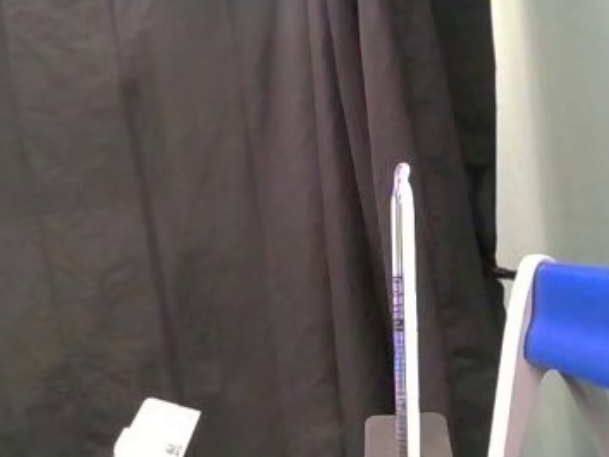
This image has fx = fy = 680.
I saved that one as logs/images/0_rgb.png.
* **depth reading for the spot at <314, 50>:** 104.2 centimeters
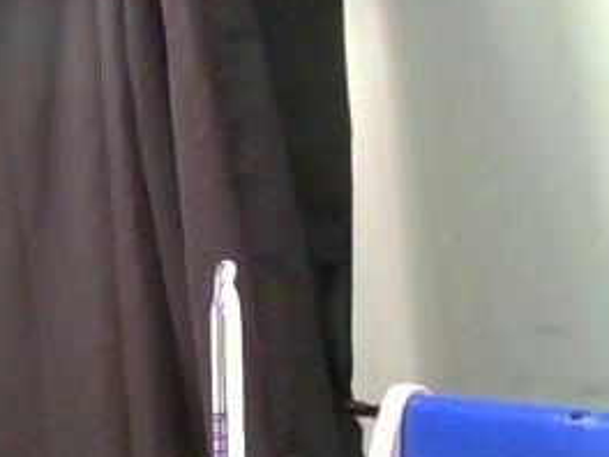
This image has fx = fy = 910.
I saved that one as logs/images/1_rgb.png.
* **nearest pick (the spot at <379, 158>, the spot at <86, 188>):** the spot at <86, 188>
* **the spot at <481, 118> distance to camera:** 109.5 centimeters
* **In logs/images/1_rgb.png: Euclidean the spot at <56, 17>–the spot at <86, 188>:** 23.4 centimeters
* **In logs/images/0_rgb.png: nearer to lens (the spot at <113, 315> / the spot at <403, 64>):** the spot at <403, 64>
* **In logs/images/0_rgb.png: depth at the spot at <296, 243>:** 111.2 centimeters
